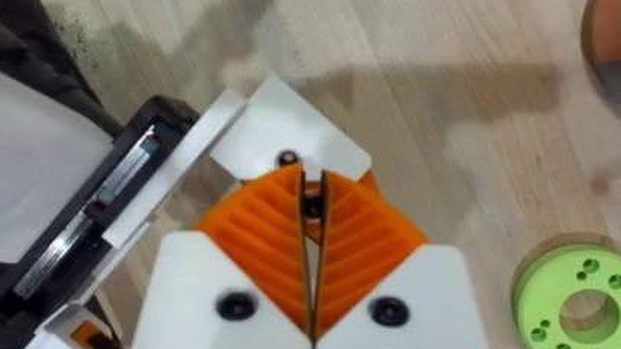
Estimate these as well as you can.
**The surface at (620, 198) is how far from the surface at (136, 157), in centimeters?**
31.5 cm.

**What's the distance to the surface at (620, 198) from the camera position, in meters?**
0.365 m.

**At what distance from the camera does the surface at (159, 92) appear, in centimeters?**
38.7 cm.

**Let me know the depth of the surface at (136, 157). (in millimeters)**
196 mm.

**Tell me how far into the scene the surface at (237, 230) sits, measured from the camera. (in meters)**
0.142 m.

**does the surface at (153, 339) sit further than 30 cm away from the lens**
No.

